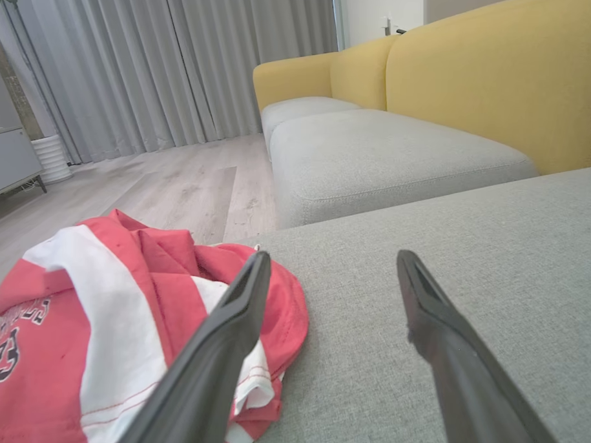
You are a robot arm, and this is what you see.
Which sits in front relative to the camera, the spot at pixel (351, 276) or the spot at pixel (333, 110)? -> The spot at pixel (351, 276)
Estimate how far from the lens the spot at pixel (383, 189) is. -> 0.61 meters
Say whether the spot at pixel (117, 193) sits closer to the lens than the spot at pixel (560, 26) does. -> No
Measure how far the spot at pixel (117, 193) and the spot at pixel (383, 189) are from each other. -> 2.08 meters
